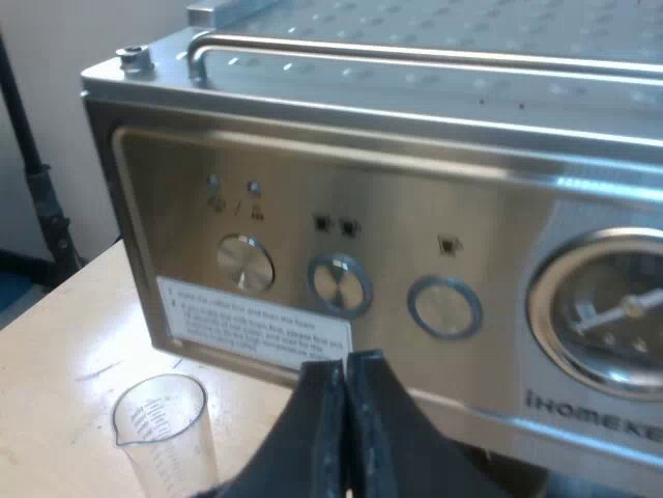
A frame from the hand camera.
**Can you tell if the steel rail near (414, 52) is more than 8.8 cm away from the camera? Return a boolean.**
true

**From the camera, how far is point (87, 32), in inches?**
42.5

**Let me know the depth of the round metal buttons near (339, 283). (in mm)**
176

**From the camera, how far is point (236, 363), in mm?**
213

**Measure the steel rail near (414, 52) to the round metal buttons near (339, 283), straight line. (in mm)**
64

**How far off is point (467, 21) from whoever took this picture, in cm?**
21.6

